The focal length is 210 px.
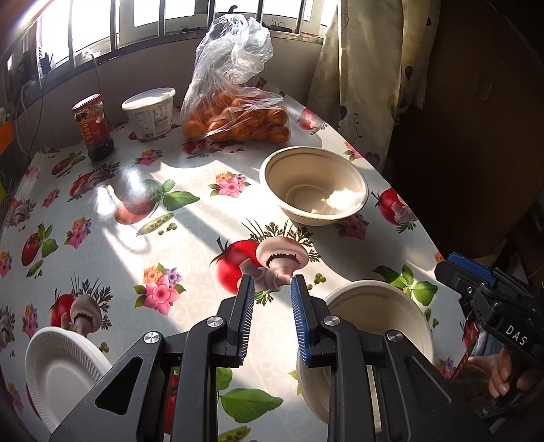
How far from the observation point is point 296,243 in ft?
0.79

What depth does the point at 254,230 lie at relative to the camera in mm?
246

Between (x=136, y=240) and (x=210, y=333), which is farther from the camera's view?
(x=136, y=240)

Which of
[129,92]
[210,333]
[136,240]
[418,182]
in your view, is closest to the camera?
[210,333]

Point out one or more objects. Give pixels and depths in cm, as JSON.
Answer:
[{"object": "printed tablecloth", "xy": [204, 211], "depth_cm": 25.6}]

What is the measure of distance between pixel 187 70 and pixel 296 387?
2.307 ft

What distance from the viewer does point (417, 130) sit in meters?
0.68

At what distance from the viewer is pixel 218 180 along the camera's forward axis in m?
0.29

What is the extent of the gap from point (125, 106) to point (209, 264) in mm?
358

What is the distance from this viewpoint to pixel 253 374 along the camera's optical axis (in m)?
0.15

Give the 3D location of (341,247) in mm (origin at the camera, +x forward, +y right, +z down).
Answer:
(243, 87, 23)

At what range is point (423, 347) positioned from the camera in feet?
0.43

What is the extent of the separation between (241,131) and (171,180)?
0.15m

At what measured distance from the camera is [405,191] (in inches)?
32.92

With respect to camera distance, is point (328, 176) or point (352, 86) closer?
point (328, 176)

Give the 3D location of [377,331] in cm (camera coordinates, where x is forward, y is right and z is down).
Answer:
(17.5, 10.9, 10.6)

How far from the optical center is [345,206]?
0.840ft

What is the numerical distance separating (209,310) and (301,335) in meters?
0.13
